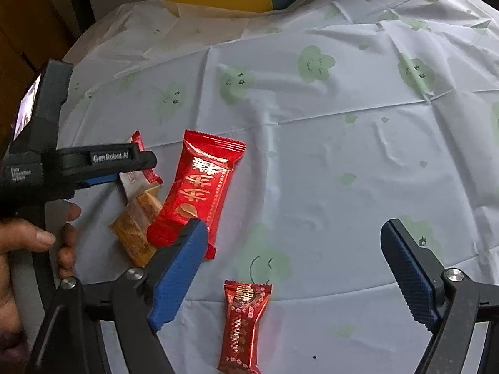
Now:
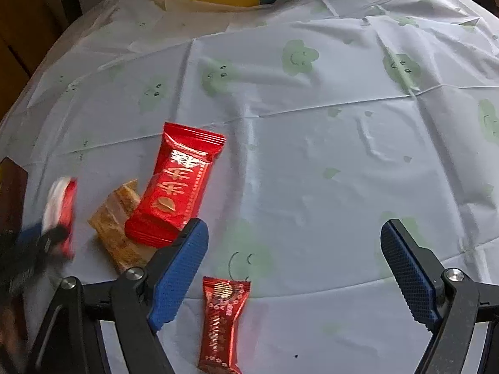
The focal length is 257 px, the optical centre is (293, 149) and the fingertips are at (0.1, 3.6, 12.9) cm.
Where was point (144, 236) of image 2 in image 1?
[165, 241]
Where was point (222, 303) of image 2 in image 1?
[243, 306]
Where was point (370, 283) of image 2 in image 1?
[385, 286]
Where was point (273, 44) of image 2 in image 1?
[289, 51]
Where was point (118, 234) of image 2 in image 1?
[140, 240]
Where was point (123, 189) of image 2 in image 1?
[145, 196]
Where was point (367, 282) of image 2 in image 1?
[382, 285]
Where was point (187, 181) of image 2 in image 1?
[208, 188]
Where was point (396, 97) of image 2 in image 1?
[411, 103]
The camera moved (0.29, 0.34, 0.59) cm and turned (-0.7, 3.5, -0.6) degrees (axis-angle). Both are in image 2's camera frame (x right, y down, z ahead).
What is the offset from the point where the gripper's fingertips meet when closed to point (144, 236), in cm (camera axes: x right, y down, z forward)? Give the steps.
Match in image 1: (165, 241)
Lens distortion: too large to triangulate
Estimated depth ≈ 17.4 cm
Right of the camera ≈ -12.1 cm
Down from the camera ≈ 7.0 cm
Offset = (right, down, depth) − fingertips = (-12.1, 7.0, 17.4) − (0.1, 3.6, 12.9) = (-12.2, 3.4, 4.5) cm
Is that point where the fingertips would close? no
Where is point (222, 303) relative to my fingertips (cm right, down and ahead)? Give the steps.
Match in image 1: (243, 306)
Lens distortion: too large to triangulate
Estimated depth ≈ 15.2 cm
Right of the camera ≈ -5.0 cm
Down from the camera ≈ 10.8 cm
Offset = (right, down, depth) − fingertips = (-5.0, 10.8, 15.2) − (0.1, 3.6, 12.9) = (-5.1, 7.2, 2.3) cm
Is that point where the fingertips would close? no
